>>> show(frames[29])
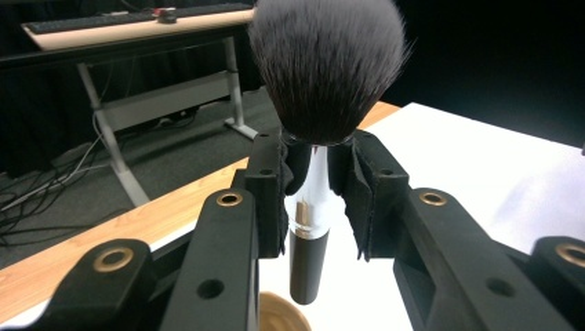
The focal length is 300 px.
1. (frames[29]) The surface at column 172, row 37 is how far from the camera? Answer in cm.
~102.9 centimetres
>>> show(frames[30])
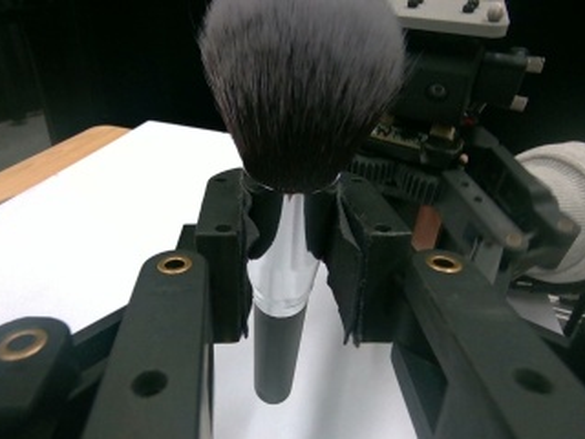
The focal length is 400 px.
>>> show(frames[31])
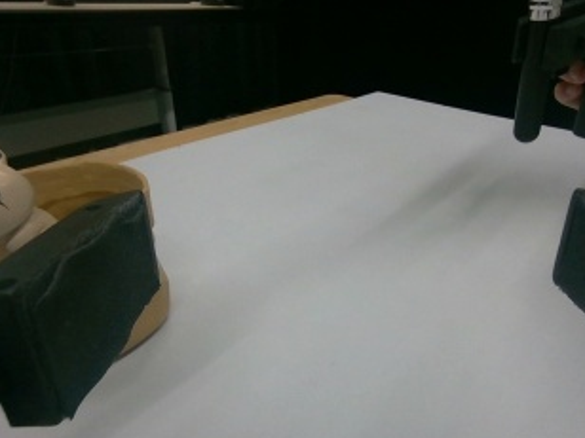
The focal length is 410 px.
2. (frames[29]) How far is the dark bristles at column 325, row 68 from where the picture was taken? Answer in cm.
~7.7 centimetres
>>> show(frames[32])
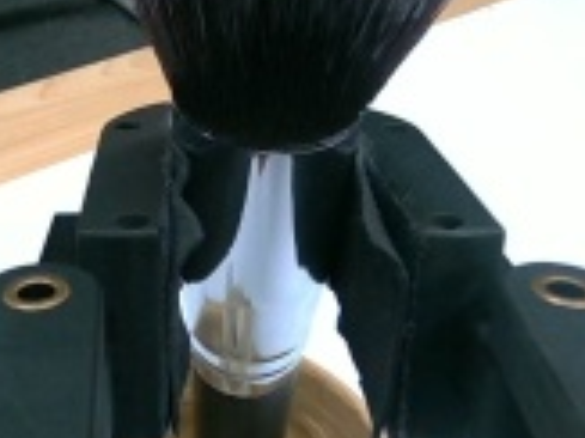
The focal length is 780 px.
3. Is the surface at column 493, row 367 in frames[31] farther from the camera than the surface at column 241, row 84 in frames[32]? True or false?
true
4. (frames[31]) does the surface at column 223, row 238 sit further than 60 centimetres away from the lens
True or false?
false
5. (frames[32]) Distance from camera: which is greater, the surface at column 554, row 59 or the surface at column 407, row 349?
the surface at column 554, row 59
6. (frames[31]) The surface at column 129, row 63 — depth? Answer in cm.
~191.1 centimetres
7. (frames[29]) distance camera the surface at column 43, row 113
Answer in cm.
~158.2 centimetres
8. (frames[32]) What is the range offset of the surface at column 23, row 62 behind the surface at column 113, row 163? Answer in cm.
~160.4 centimetres
